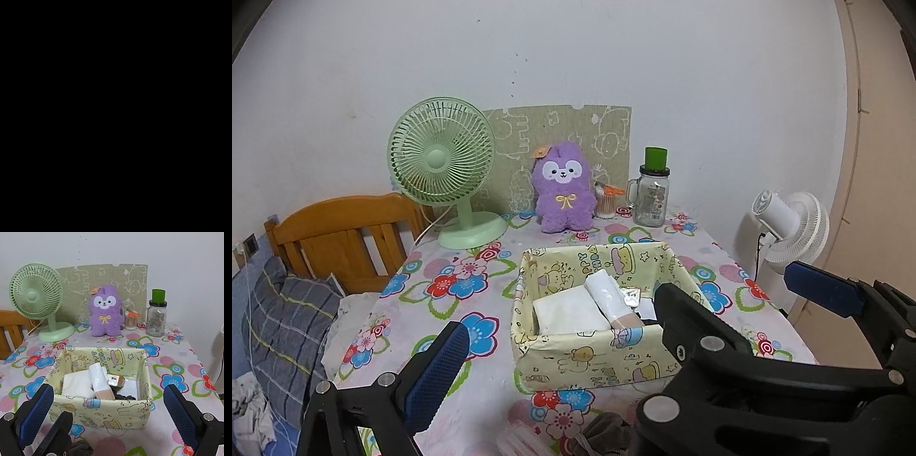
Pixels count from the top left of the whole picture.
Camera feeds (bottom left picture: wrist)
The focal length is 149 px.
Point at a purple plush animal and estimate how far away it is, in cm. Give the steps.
Location: (106, 312)
Endpoints: (89, 311), (120, 310)
Size in the image = sqrt((120 - 89)^2 + (311 - 310)^2) = 31 px
True size ≈ 12.5 cm
Depth = focal length * true size / size in the image = 149 * 12.5 / 31 = 60.1 cm
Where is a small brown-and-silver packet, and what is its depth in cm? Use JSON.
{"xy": [116, 380], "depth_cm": 29.3}
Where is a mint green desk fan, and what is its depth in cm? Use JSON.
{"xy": [36, 298], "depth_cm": 44.9}
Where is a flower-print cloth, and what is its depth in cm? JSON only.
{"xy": [179, 368], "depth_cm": 41.0}
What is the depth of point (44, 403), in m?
0.093
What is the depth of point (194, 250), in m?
0.496
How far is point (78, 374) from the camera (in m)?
0.308
